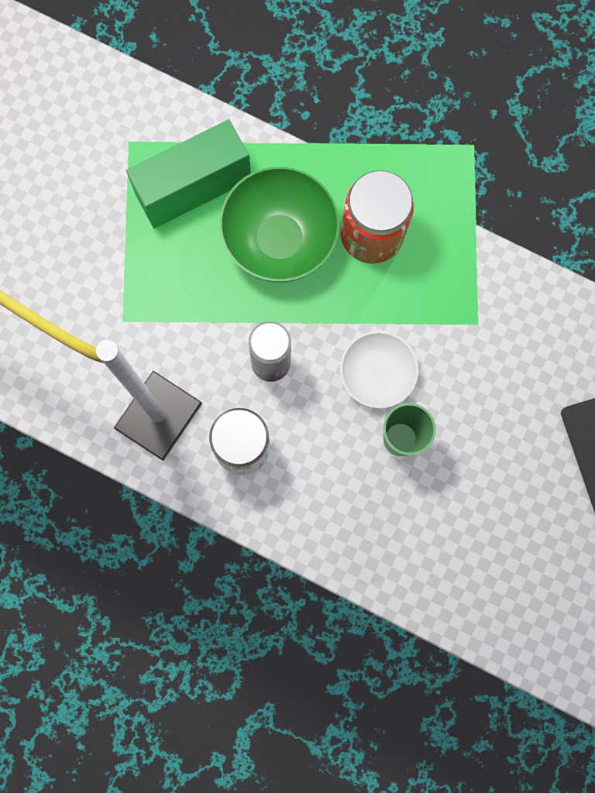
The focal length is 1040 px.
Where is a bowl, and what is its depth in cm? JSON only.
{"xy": [379, 369], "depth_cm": 140.5}
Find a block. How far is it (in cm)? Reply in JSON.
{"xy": [190, 173], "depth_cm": 135.6}
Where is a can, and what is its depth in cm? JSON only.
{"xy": [240, 441], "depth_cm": 127.9}
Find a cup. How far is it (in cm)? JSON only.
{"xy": [408, 430], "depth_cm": 139.2}
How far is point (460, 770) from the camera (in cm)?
203.4
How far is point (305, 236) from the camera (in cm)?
143.3
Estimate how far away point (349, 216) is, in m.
1.324
